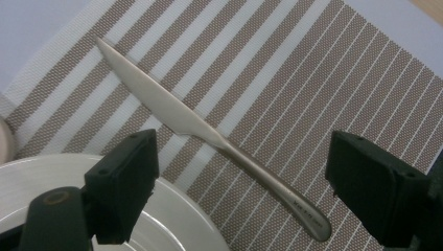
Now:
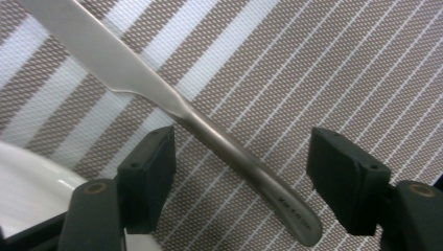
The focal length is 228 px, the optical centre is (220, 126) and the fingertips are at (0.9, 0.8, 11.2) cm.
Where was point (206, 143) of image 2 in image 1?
[238, 165]
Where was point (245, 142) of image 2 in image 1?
[265, 163]
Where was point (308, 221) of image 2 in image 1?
[318, 219]
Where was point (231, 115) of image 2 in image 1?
[254, 145]
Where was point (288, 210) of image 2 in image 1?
[302, 211]
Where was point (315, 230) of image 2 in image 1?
[324, 227]
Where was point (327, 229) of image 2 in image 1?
[336, 229]
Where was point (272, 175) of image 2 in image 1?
[286, 186]
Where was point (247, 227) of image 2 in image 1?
[273, 228]
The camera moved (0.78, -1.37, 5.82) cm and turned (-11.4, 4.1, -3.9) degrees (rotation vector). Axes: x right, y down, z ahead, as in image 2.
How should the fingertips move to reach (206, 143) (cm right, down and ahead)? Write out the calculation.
Match in image 1: (238, 165)
Lens distortion: small
Without the rotation = (238, 165) rotated by (11.4, -4.1, 3.9) degrees = (220, 120)
Shift in y = 120 - 143 = -23 px
Pixels from centre = 120 - 126 = -6 px
Depth = (focal length * move down - pixels from centre * move ahead) / shift = (228 * (-1.37) - (-6) * 5.82) / (-23) = (-312.36 - (-34.92)) / (-23) = -277.44 / (-23) = 12.1 cm
Right of the camera = (x - centre x) * depth / focal length = (206 - 220) * 12.1 / 228 = -0.7 cm
Down from the camera = (y - centre y) * depth / focal length = (143 - 126) * 12.1 / 228 = 0.9 cm
Offset = (right, down, depth) - fingertips = (-0.7, 0.9, 12.1) - (0.9, 0.8, 11.2) = (-1.6, 0.1, 0.9) cm
Would closing now pinch that exact spot? maybe
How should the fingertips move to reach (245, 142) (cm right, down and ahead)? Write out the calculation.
Match in image 1: (265, 163)
Lens distortion: small
Without the rotation = (265, 163) rotated by (11.4, -4.1, 3.9) degrees = (247, 120)
Shift in y = 120 - 142 = -22 px
Pixels from centre = 120 - 126 = -6 px
Depth = (focal length * move down - pixels from centre * move ahead) / shift = (228 * (-1.37) - (-6) * 5.82) / (-22) = (-312.36 - (-34.92)) / (-22) = -277.44 / (-22) = 12.6 cm
Right of the camera = (x - centre x) * depth / focal length = (245 - 220) * 12.6 / 228 = 1.4 cm
Down from the camera = (y - centre y) * depth / focal length = (142 - 126) * 12.6 / 228 = 0.9 cm
Offset = (right, down, depth) - fingertips = (1.4, 0.9, 12.6) - (0.9, 0.8, 11.2) = (0.5, 0.1, 1.4) cm
Would closing now pinch that exact spot? maybe
